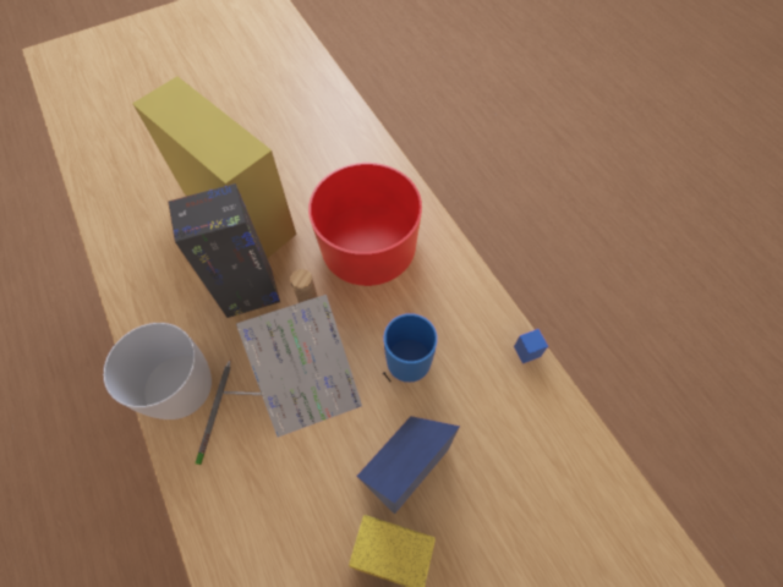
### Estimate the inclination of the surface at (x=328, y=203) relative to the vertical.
Approx. 3 deg

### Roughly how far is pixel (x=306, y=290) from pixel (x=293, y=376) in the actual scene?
Approx. 12 cm

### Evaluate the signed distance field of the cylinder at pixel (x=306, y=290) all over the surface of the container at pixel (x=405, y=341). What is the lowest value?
Approx. 13 cm

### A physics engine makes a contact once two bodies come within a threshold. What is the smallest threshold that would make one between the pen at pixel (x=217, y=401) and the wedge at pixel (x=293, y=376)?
Approx. 3 cm

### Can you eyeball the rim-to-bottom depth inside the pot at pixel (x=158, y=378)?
Approx. 9 cm

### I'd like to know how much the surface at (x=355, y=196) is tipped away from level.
Approx. 87 deg

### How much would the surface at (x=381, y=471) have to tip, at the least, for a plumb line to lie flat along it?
Approx. 27 deg

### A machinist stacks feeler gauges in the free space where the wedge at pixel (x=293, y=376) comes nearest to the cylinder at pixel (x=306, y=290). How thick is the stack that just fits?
Approx. 3 cm

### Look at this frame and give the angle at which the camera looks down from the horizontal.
Approx. 62 deg

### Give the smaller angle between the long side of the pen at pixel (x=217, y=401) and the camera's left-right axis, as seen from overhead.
Approx. 82 deg

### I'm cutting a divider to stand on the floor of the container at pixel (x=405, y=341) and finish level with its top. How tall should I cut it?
Approx. 8 cm

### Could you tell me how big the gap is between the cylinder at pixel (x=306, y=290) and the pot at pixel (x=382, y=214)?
Approx. 4 cm

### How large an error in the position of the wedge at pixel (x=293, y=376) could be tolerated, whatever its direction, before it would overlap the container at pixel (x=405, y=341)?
Approx. 5 cm

